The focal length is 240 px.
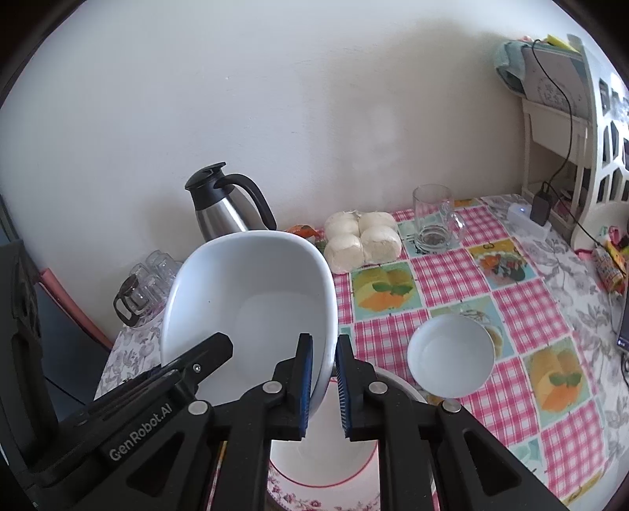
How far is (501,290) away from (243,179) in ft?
1.59

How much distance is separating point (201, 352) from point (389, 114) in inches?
22.35

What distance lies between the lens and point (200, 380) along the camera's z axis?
0.11 m

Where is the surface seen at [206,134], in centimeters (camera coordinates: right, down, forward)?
(-27.0, -34.5, 46.4)

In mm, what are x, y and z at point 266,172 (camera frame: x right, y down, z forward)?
(-127, -256, 542)

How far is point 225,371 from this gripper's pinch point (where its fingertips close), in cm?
7.4

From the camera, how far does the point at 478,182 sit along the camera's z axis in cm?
52.8

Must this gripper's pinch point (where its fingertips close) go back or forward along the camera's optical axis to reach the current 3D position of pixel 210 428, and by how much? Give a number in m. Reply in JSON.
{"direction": "back", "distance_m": 0.070}

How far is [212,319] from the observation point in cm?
15.7

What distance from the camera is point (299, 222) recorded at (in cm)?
64.1

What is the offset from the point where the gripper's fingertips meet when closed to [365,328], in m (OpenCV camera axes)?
(0.072, 0.045, 0.246)

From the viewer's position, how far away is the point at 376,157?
1.692 feet

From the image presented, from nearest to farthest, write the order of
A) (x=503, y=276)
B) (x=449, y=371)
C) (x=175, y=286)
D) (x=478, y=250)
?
(x=175, y=286) < (x=449, y=371) < (x=503, y=276) < (x=478, y=250)

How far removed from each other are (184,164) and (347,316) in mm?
548

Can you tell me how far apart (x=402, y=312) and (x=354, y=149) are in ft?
1.25

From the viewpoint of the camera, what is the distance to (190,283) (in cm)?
14.4

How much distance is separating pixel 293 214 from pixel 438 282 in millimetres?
405

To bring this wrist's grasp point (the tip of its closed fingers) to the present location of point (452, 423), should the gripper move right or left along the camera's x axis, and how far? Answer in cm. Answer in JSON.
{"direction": "right", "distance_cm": 4.0}

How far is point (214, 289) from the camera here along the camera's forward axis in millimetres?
158

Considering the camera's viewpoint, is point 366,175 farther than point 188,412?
Yes

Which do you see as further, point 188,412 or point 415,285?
point 415,285

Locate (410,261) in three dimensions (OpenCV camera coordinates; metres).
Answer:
(0.178, -0.030, 0.445)

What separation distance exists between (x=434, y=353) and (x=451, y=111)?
0.54 metres

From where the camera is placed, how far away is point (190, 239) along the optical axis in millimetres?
671

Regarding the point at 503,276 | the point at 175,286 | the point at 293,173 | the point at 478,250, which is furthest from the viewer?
the point at 293,173

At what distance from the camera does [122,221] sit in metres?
0.60

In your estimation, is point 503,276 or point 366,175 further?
point 366,175
